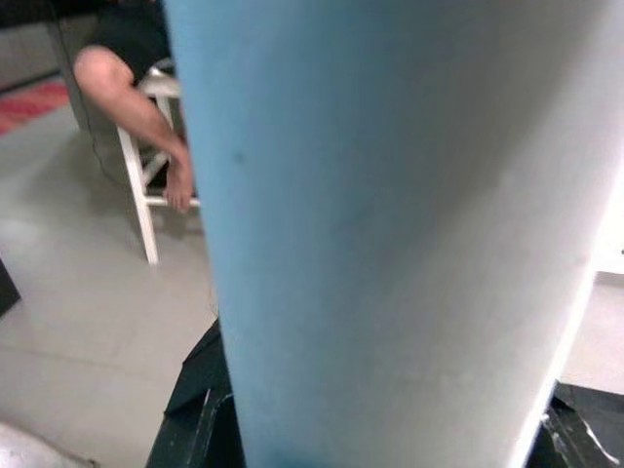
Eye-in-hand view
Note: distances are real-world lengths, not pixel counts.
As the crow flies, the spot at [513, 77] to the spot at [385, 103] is 11 mm.
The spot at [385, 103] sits 34 mm from the camera.
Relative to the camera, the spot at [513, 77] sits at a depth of 33 mm.
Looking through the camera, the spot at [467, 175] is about 36 mm away.
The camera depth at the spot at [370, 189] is 37 mm.
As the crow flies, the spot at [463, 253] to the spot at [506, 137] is 12 mm.
